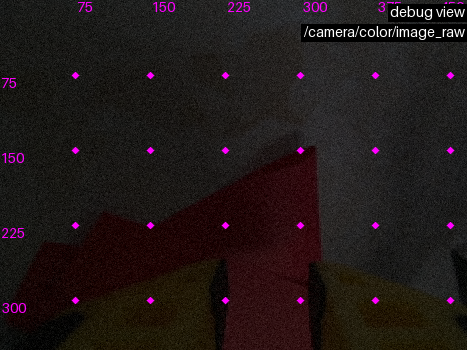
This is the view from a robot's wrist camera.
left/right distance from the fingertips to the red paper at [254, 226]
left: 0.4 centimeters
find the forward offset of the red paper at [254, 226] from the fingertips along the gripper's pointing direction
1.2 centimeters
